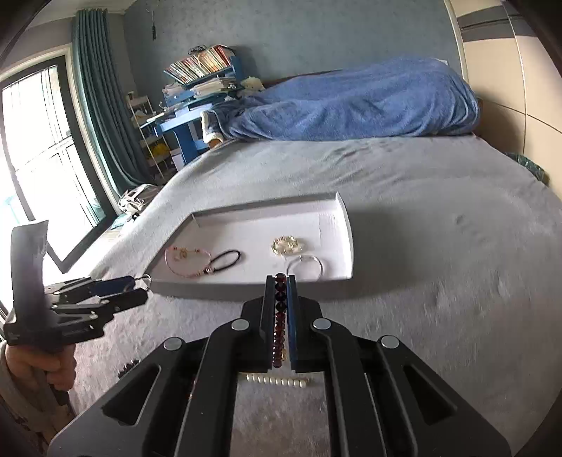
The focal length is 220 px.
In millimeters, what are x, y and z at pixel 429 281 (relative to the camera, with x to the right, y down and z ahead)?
(180, 60, 208)

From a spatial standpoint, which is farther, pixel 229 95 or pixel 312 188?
pixel 229 95

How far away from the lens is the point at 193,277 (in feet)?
1.017

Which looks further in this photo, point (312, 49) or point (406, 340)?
point (312, 49)

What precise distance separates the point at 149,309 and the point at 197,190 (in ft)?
1.440

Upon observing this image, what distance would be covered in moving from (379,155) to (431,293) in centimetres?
48.8

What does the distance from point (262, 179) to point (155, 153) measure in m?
1.944

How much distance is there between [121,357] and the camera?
19.7cm

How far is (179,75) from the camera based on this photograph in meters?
1.357

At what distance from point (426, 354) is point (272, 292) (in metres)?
0.169

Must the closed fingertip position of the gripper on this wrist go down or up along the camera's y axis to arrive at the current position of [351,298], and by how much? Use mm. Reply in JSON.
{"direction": "down", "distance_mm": 39}

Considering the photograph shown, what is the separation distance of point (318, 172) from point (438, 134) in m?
0.665

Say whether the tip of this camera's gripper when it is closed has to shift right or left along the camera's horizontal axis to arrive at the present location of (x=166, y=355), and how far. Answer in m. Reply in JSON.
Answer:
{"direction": "left", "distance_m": 0.040}

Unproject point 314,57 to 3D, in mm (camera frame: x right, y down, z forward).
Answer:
(281, -1354, 1279)

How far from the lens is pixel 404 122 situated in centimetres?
70.3

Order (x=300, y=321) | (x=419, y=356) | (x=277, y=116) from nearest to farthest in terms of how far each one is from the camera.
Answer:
(x=300, y=321)
(x=419, y=356)
(x=277, y=116)

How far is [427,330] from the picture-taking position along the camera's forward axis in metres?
0.162

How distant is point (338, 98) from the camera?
2.759 feet

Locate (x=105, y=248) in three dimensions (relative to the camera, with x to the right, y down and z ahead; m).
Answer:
(-1.373, 0.143, 1.306)

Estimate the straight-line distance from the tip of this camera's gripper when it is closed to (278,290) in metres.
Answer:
0.016

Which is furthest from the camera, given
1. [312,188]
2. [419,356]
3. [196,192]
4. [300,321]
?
[196,192]

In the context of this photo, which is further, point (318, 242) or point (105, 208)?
point (105, 208)

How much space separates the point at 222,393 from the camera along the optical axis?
0.155 feet

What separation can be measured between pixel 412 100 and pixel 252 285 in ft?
3.156

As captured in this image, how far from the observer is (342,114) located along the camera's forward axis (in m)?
0.821

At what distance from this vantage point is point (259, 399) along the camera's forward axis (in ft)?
0.496

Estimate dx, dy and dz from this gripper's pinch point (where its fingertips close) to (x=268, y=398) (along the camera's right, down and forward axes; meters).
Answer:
(-0.010, 0.114, 0.022)
